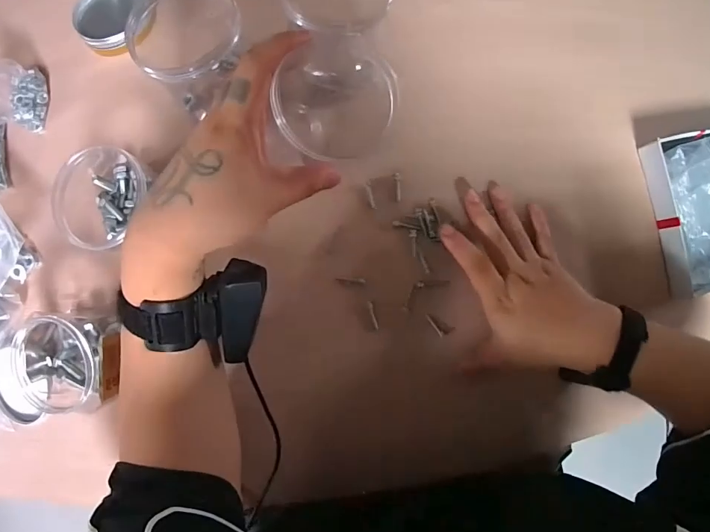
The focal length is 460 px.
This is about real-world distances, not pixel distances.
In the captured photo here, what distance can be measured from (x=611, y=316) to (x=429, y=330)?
0.166 m

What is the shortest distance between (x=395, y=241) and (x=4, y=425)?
18.51 inches

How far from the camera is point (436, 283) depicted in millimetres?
419

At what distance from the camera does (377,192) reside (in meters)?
0.416

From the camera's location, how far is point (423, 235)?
0.418m

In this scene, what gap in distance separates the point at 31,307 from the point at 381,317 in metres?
0.359

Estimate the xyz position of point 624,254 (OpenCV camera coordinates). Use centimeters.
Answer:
(29.2, -1.3, 43.7)

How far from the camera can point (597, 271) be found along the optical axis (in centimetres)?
44.3

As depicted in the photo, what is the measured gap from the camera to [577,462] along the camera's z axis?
1.944 feet

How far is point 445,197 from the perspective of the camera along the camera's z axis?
0.420m

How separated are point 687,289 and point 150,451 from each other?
538 millimetres

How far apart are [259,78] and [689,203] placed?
0.486 m

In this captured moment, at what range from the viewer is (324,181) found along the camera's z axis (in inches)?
12.17

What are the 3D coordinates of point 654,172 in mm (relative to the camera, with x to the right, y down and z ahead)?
(336, -102, 426)

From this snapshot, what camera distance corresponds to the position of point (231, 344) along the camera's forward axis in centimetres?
31.2

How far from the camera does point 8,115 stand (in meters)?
0.373

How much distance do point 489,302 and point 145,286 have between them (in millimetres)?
278

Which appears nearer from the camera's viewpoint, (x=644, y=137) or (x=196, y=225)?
(x=196, y=225)

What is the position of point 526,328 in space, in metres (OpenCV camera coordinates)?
(0.145, 0.052, 0.366)
